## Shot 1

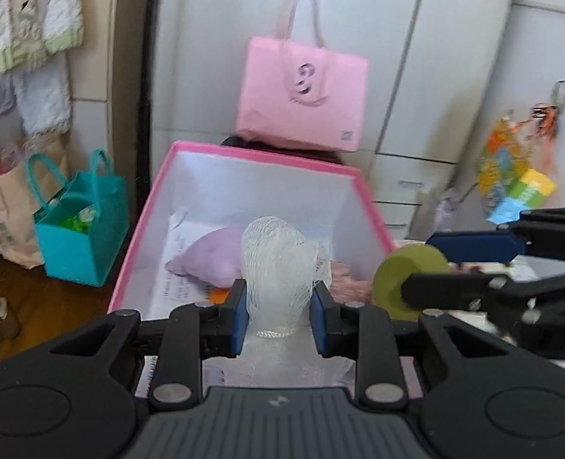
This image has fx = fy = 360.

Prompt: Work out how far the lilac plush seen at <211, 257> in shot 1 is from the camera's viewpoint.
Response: It's roughly 317 millimetres from the lens.

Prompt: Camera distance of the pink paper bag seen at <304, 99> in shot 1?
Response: Somewhere near 862 millimetres.

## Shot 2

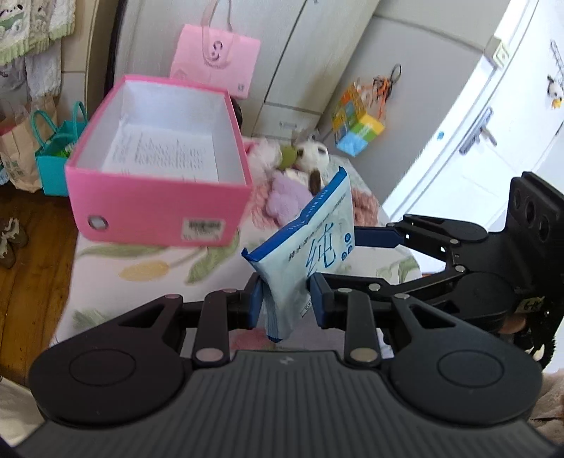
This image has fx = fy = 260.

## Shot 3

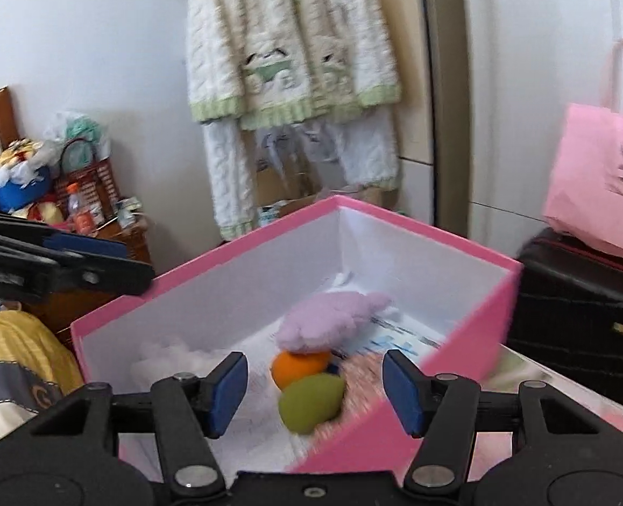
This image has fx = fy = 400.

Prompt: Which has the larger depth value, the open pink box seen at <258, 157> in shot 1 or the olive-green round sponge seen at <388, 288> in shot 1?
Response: The open pink box, it's more distant.

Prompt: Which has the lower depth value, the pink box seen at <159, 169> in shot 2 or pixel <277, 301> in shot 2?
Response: Pixel <277, 301> in shot 2, it seems.

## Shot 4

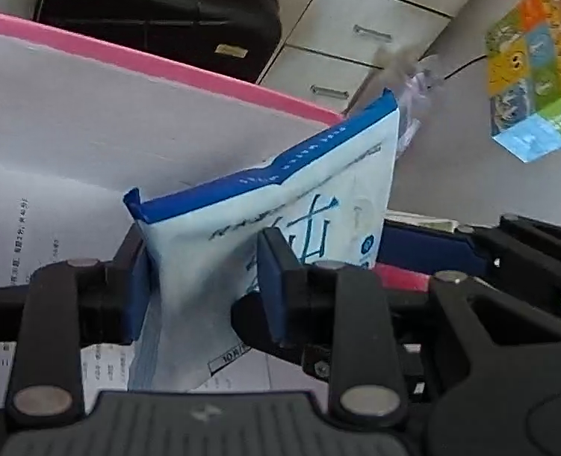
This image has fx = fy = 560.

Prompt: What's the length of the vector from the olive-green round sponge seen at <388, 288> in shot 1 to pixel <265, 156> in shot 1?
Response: My estimate is 234 millimetres.

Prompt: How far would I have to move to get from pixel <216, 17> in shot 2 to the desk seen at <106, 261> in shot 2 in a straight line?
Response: Looks like 990 millimetres.

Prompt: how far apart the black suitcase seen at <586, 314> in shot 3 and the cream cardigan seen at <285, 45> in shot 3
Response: Just about 874 millimetres.

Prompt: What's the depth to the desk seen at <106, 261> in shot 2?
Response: Maybe 254 millimetres.

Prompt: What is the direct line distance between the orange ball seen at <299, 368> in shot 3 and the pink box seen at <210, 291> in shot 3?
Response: That's roughly 107 millimetres.

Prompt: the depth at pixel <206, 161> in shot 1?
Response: The camera is 375 millimetres from pixel <206, 161> in shot 1.

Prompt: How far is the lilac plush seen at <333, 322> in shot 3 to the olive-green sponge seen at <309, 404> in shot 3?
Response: Estimated: 66 millimetres.

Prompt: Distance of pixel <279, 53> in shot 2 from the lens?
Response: The depth is 1000 millimetres.

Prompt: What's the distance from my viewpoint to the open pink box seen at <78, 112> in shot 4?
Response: It's about 265 millimetres away.

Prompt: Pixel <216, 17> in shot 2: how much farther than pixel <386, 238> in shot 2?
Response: Around 560 millimetres, I think.

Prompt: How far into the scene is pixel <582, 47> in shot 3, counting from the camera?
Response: Depth: 601 millimetres.

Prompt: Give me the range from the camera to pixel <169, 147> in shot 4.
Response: 296 millimetres.

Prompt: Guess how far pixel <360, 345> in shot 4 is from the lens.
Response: Its depth is about 81 millimetres.

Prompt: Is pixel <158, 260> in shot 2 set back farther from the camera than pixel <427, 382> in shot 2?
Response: yes

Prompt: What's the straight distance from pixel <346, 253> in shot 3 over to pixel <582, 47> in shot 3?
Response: Around 689 millimetres.

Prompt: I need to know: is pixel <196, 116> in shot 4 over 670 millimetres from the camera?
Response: no

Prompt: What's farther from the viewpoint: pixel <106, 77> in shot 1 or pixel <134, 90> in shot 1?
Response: Pixel <134, 90> in shot 1 is deeper.

